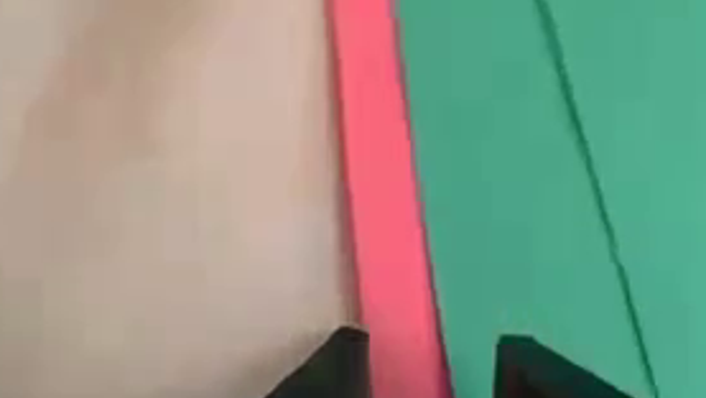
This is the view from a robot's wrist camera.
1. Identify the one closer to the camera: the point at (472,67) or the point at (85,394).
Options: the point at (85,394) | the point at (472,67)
the point at (85,394)
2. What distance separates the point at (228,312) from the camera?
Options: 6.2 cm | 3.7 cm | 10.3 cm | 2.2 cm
10.3 cm
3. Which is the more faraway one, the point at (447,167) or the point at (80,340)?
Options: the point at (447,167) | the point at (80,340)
the point at (447,167)
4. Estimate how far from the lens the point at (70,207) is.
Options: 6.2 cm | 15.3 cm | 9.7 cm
9.7 cm
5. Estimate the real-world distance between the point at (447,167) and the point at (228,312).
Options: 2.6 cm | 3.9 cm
3.9 cm
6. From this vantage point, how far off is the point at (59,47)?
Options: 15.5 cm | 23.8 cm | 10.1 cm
10.1 cm
